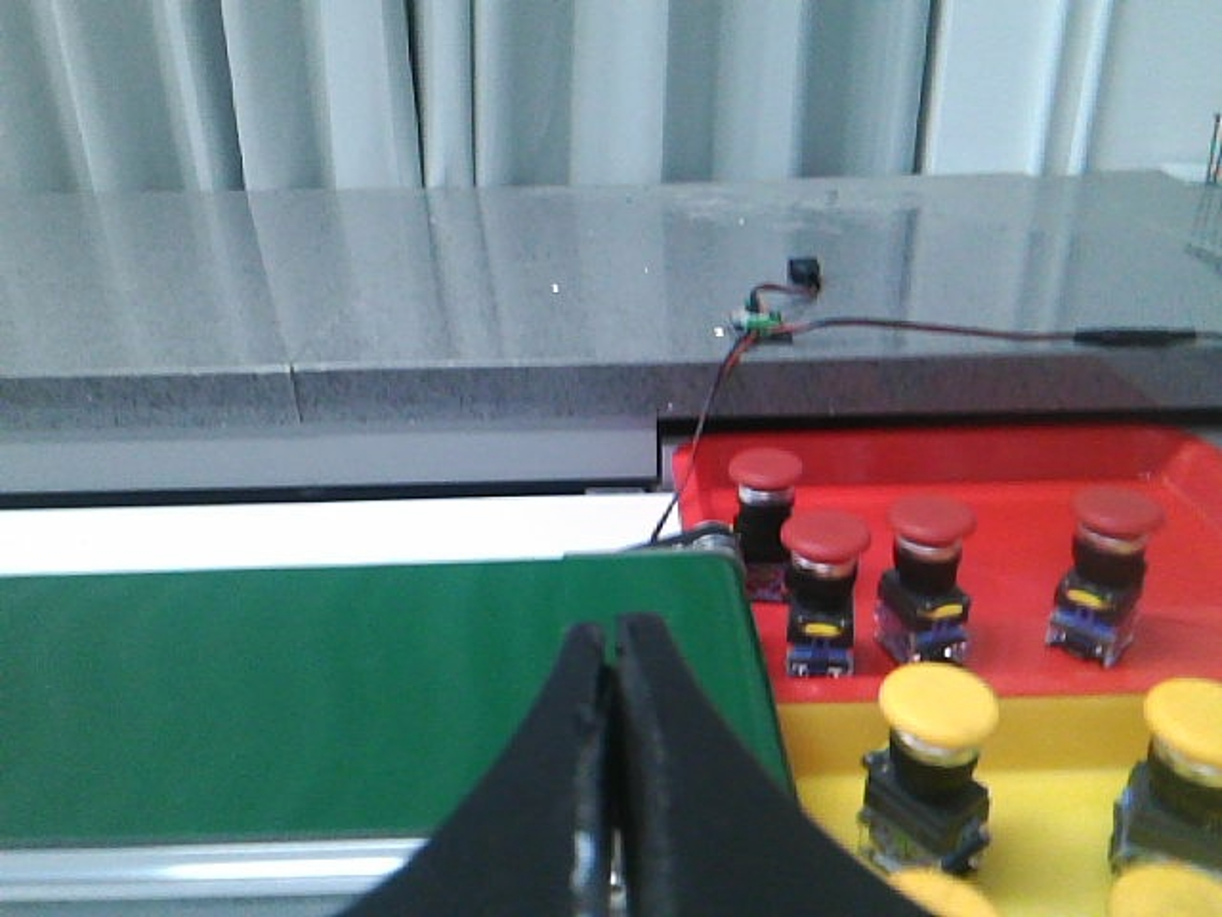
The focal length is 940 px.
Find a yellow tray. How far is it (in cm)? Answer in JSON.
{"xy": [1058, 755], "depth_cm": 37.9}
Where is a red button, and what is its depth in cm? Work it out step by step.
Pixel: (825, 535)
Edge pixels: (781, 537), (869, 537)
Size in the image = 869 − 781 = 88 px
Actual size ≈ 3.7 cm
Depth = focal length × actual size ÷ size in the image = 940 × 3.7 ÷ 88 = 39.5 cm
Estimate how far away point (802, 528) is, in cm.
41.1
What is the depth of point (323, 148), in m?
1.155
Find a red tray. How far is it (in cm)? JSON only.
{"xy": [1020, 476], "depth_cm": 59.7}
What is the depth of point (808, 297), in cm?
66.5
